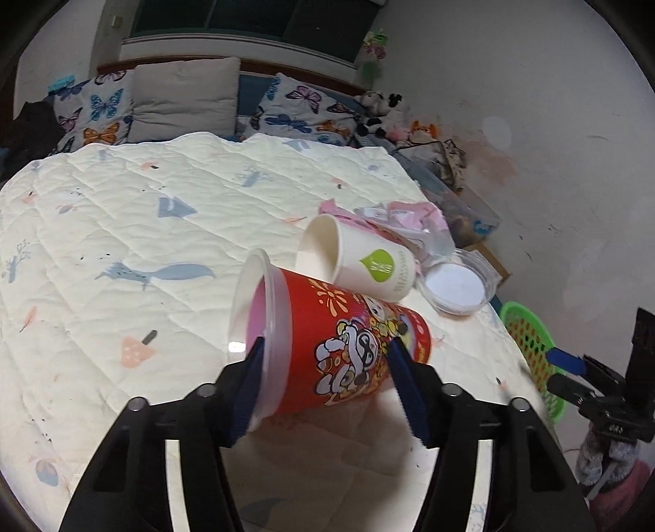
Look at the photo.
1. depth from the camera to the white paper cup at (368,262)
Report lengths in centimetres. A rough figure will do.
17 centimetres
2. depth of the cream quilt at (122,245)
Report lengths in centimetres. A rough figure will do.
17 centimetres
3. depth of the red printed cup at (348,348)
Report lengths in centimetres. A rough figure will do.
11 centimetres
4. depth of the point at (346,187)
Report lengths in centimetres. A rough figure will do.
37 centimetres
